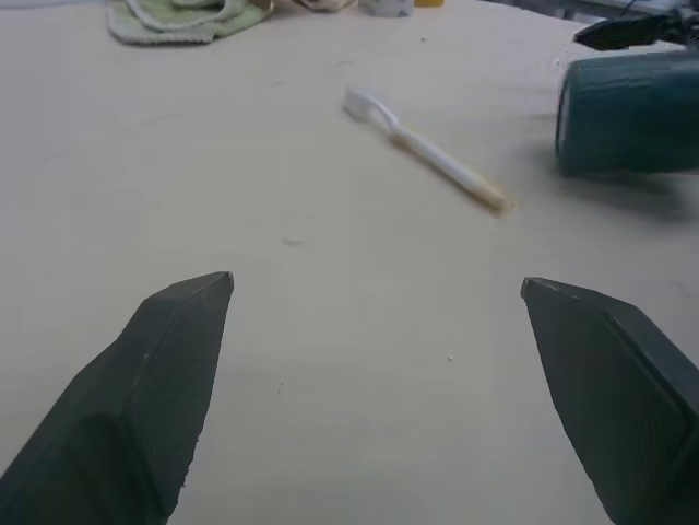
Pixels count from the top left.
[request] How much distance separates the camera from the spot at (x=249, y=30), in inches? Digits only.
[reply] 20.9
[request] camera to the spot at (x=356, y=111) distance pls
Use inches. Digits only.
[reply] 13.5
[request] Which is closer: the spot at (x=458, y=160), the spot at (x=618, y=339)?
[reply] spot at (x=618, y=339)
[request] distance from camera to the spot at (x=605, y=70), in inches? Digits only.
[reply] 9.6
